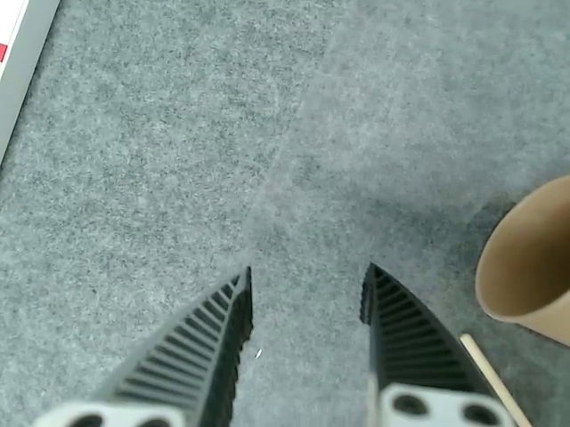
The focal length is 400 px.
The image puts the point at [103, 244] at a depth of 9.2in.
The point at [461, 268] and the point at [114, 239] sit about 7.7in from each other.
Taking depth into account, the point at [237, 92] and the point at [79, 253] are 5.2in apart.
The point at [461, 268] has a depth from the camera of 8.6in.
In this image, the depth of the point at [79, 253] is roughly 9.3in.
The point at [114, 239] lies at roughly 9.2in from the camera.
